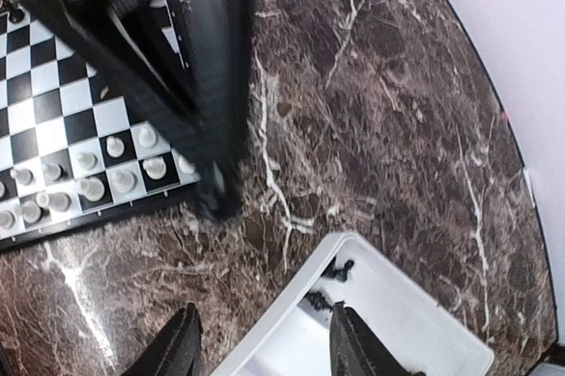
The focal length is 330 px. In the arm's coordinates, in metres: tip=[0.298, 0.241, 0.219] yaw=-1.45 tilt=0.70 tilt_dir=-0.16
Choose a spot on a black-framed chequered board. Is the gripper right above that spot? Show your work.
Black-framed chequered board: at (40, 107)
Where the gripper would land: (215, 262)
Offset right in the picture ≈ -0.182 m
Offset up in the picture ≈ 0.138 m
Picture right, in the arm's axes = (cos(yaw), sin(yaw)) = (cos(-1.45), sin(-1.45)) = (0.121, -0.993)
Picture up, in the arm's axes = (-sin(yaw), cos(yaw)) = (0.993, 0.121)
Move = offset right × picture right + offset up × picture up = -0.182 × (0.121, -0.993) + 0.138 × (0.993, 0.121) = (0.115, 0.197) m
Target = tip + move = (0.298, 0.241) + (0.115, 0.197) = (0.413, 0.438) m
Length of the move = √(0.115² + 0.197²) = 0.228 m
Lined up (within 0.02 m)? 0.228 ≥ 0.02, so no
